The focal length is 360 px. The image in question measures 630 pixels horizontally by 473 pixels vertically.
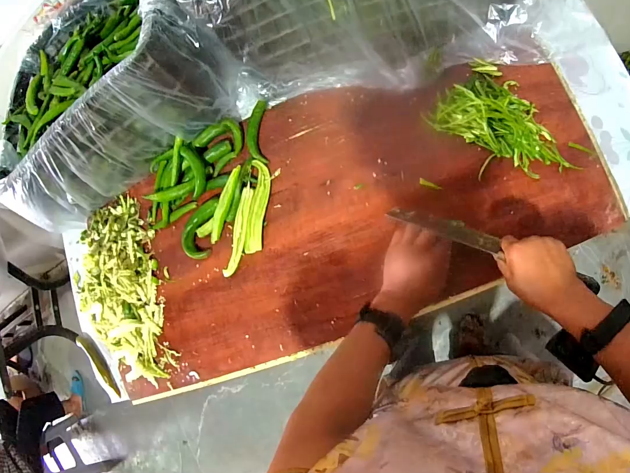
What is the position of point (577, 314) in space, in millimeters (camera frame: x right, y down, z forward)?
(260, 82, 285)

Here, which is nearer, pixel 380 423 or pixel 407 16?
pixel 380 423

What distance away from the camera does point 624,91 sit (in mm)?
427

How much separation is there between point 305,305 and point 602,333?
40.0 cm

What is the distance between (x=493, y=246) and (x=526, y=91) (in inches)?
10.93

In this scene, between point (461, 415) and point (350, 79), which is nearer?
point (461, 415)

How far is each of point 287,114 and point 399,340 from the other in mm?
399

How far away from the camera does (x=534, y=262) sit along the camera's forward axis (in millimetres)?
327

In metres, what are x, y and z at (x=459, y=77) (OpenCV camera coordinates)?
(0.213, -0.255, 0.493)

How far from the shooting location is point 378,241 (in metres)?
0.514

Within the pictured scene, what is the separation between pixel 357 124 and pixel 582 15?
1.672ft

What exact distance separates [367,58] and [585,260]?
1.084m

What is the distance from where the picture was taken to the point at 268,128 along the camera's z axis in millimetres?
590

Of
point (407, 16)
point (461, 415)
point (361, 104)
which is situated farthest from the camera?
point (361, 104)

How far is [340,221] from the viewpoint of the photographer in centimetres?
53.6

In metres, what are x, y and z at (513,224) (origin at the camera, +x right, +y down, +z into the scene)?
(0.283, -0.018, 0.459)

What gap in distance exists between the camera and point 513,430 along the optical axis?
20.6cm

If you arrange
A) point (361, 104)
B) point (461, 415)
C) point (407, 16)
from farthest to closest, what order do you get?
point (361, 104), point (407, 16), point (461, 415)

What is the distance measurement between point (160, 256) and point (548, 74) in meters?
0.737

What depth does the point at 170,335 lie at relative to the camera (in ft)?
1.931

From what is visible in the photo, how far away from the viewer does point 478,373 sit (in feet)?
1.085

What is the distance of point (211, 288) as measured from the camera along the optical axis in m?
0.583

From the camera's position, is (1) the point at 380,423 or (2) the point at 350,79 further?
(2) the point at 350,79
